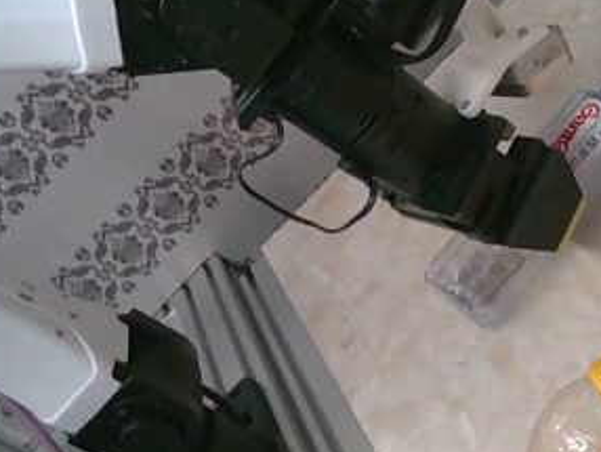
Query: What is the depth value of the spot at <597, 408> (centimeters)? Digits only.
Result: 34.6
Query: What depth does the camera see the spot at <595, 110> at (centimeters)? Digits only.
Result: 47.7
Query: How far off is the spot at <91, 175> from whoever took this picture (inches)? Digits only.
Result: 30.9
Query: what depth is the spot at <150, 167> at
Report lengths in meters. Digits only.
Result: 0.797
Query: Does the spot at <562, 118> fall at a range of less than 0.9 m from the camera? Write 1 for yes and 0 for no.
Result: 1
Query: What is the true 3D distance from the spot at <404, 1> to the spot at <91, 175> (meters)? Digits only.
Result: 0.476
